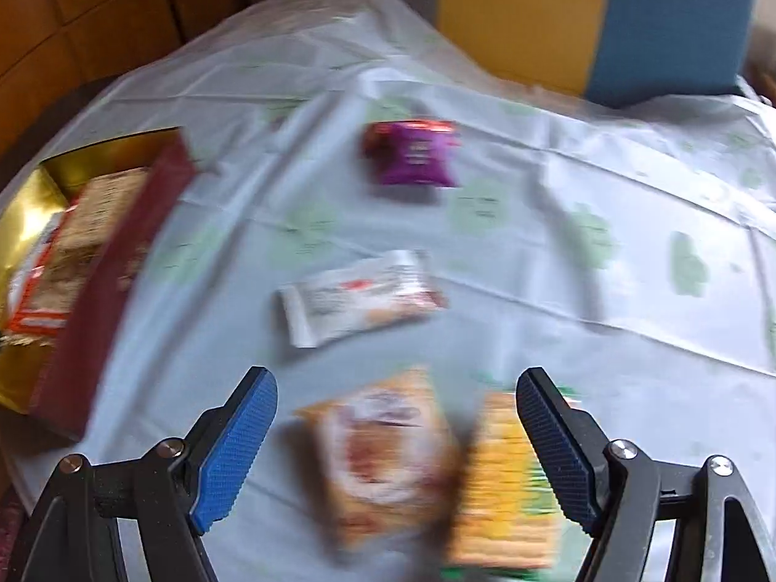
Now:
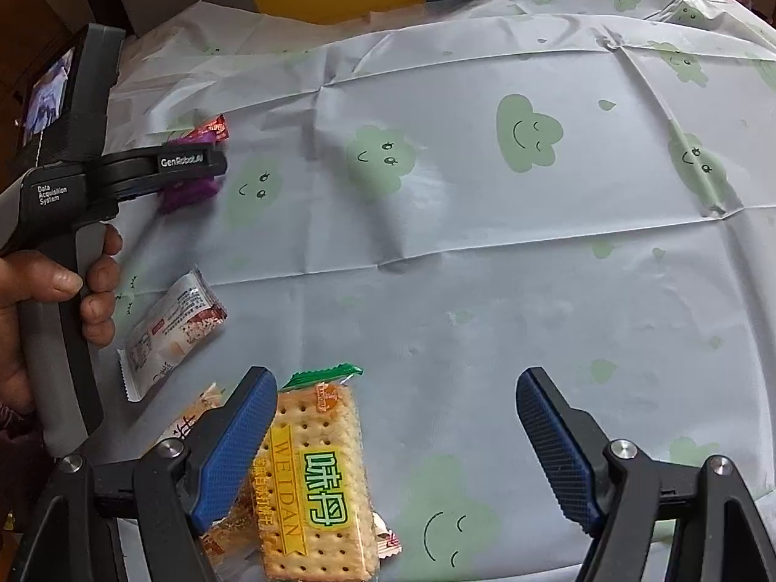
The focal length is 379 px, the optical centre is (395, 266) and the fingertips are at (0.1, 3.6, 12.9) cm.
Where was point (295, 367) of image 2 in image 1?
[507, 375]
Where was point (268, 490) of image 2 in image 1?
[487, 476]
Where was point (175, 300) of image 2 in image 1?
[383, 268]
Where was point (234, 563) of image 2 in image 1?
[388, 544]
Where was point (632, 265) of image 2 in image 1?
[727, 387]
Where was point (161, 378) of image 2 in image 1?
[343, 335]
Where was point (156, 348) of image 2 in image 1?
[349, 304]
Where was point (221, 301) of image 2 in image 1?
[443, 291]
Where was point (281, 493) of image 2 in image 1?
[505, 481]
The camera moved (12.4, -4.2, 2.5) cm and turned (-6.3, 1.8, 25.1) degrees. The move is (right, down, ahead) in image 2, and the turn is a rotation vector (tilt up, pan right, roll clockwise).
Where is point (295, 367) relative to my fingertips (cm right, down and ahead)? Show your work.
In image 1: (507, 375)
Lens distortion: small
With the camera's turn undone = (507, 375) rotated by (6.3, -1.8, -25.1) degrees = (518, 278)
Parallax in x = 518 - 295 = 223 px
Pixels from centre = 518 - 395 = 123 px
Depth = (focal length * move right - pixels from centre * move ahead) / parallax = (379 * 12.4 - 123 * 2.5) / 223 = (4699.6 - 307.5) / 223 = 4392.1 / 223 = 19.7 cm
Right of the camera ~ -5.4 cm
Down from the camera ~ 5.5 cm
Offset = (right, down, depth) - fingertips = (-5.4, 5.5, 19.7) - (0.1, 3.6, 12.9) = (-5.5, 1.9, 6.8) cm
Between the fingers? no
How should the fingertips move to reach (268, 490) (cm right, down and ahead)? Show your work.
In image 1: (487, 476)
Lens distortion: too large to triangulate
Depth by eye ~ 13.3 cm
Right of the camera ~ -5.4 cm
Down from the camera ~ 9.5 cm
Offset = (right, down, depth) - fingertips = (-5.4, 9.5, 13.3) - (0.1, 3.6, 12.9) = (-5.5, 5.9, 0.4) cm
Between the fingers? no
